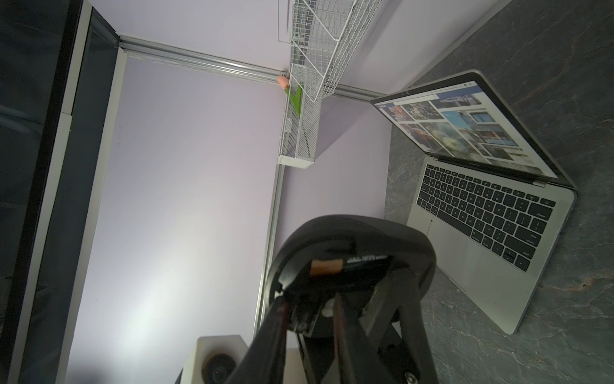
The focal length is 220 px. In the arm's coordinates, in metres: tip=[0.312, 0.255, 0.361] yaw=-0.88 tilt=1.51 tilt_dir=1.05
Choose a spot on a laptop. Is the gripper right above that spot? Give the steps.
Laptop: pixel (495, 197)
Where the gripper would land: (379, 314)
Offset right in the image ≈ -0.112 m (measured in the arm's xy plane; from this camera angle, the point appears right of the landing spot)
Offset up in the image ≈ 0.210 m
Image right, in the arm's axes = (cos(yaw), sin(yaw)) = (cos(-0.88), sin(-0.88)) = (0.637, -0.771)
Image up, in the arm's axes = (-sin(yaw), cos(yaw)) = (0.771, 0.637)
Move = offset right · image right + offset up · image up = -0.112 · (0.637, -0.771) + 0.210 · (0.771, 0.637) = (0.091, 0.220) m
New position = tip + move = (0.312, 0.255) + (0.091, 0.220) = (0.403, 0.475) m
Distance to move = √(0.091² + 0.220²) = 0.238 m
Lined up (within 0.02 m)? 0.238 ≥ 0.02, so no
